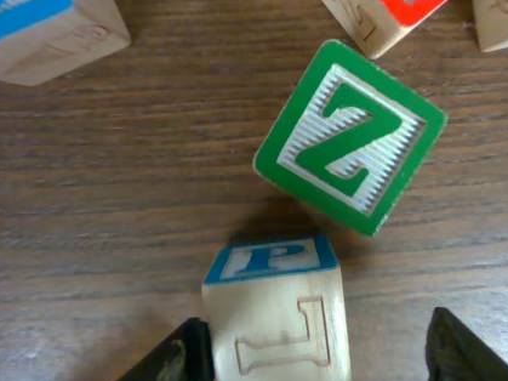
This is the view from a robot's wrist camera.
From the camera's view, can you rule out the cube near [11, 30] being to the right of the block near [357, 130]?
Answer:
Yes
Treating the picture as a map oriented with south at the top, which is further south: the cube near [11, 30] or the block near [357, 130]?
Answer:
The cube
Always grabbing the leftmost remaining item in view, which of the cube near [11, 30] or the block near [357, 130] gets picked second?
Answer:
The block
